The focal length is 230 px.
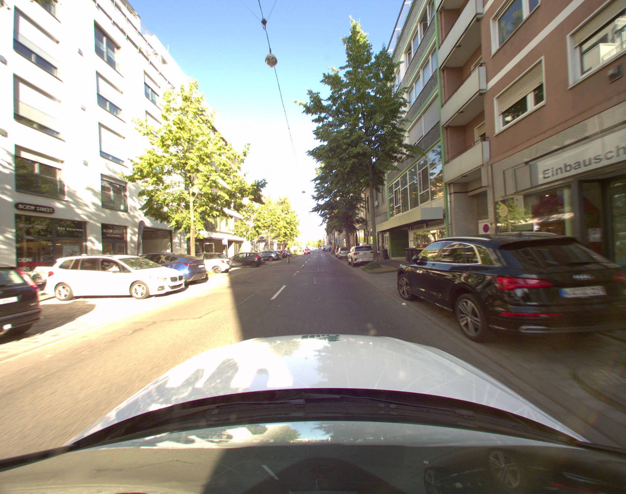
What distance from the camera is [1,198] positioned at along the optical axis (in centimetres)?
930

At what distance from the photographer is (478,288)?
3.46 m

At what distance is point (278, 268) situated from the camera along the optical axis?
18.0 metres

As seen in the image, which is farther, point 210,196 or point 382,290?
point 210,196

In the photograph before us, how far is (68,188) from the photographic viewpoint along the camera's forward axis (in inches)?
468

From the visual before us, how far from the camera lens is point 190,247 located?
14.1 meters

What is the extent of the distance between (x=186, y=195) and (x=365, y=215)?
2335 centimetres

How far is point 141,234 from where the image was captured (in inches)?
641

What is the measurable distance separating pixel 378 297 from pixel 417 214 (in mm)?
7120

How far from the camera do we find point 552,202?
8149 millimetres

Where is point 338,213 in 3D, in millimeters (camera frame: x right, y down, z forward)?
(2211, -3262, 24300)

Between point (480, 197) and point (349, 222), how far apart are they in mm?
15898

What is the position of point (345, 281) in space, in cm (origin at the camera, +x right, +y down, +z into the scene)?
(119, 153, 1006)

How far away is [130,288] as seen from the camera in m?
8.26

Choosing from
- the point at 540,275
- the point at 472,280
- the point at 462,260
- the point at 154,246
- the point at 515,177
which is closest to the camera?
the point at 540,275

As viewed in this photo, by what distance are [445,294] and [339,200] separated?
19.3 metres

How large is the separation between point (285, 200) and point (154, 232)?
28.3 m

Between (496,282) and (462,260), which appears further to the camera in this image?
(462,260)

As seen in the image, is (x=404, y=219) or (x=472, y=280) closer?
(x=472, y=280)

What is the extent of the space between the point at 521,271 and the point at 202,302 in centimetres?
744

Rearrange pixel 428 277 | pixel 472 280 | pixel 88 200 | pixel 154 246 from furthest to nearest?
pixel 154 246 → pixel 88 200 → pixel 428 277 → pixel 472 280

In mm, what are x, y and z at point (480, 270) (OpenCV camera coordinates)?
(2410, 367, 3462)

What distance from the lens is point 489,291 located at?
128 inches
